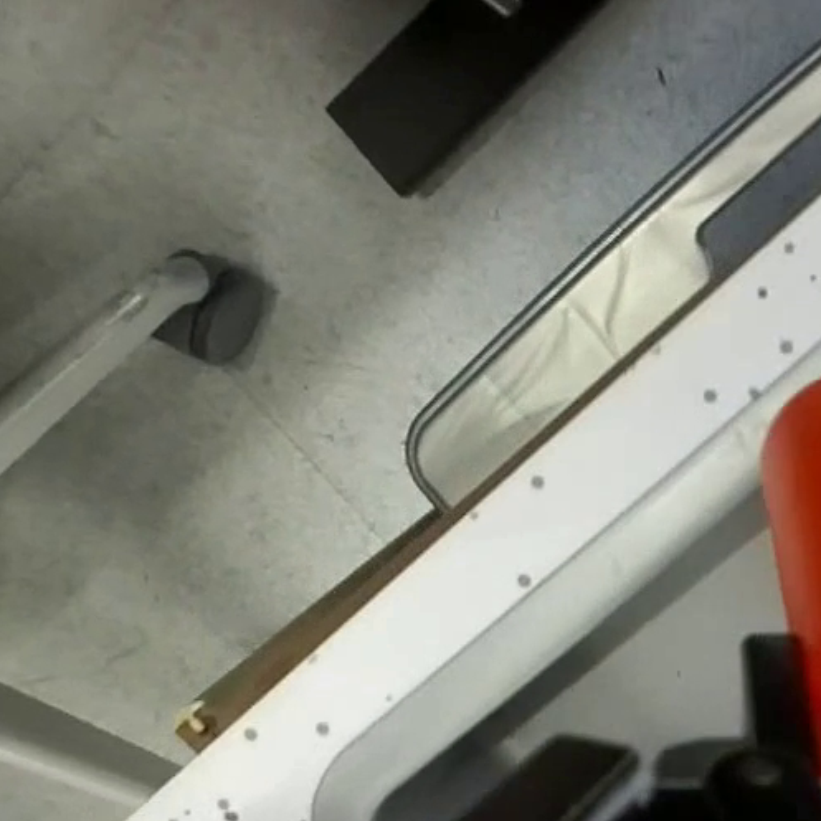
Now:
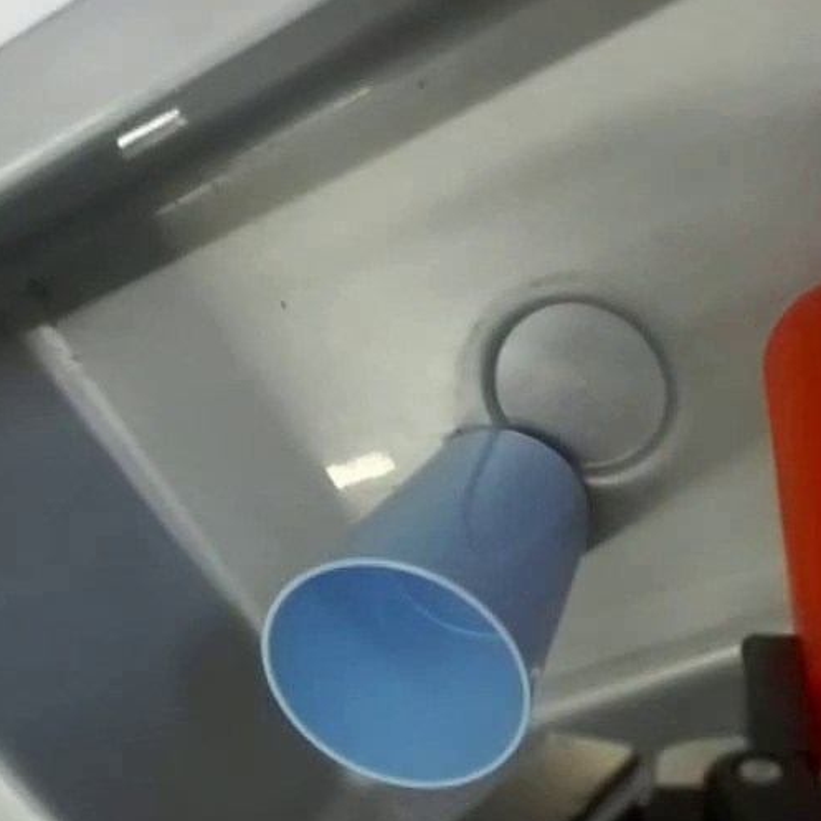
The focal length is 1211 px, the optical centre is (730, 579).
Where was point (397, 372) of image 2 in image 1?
hidden
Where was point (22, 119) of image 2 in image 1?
[587, 590]
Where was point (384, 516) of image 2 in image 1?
out of view
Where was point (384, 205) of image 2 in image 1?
[741, 587]
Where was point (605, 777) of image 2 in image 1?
on the gripper
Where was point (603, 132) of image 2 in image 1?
out of view
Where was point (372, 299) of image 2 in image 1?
hidden
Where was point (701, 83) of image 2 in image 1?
out of view
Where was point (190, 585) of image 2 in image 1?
out of view
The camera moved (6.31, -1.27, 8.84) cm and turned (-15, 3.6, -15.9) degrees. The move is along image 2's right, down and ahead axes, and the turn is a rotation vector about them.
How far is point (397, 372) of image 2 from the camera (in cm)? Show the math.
Same point in image 1: hidden, so can't triangulate
Depth by eye ≈ 26.0 cm
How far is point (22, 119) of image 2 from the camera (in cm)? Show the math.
Same point in image 1: (587, 590)
Lens distortion: small
Corrected for the turn = (587, 590) rotated by (15, -3.6, 15.9) degrees = (551, 216)
Parallax in x = 551 − 22 = 529 px
Pixels from centre = 551 − 730 = -179 px
Depth = (focal length × move right − pixels from centre × move ahead) ÷ parallax = (1211 × 6.31 − (-179) × 8.84) ÷ 529 = (7641.41 − (-1582.36)) ÷ 529 = 9223.77 ÷ 529 = 17.4 cm
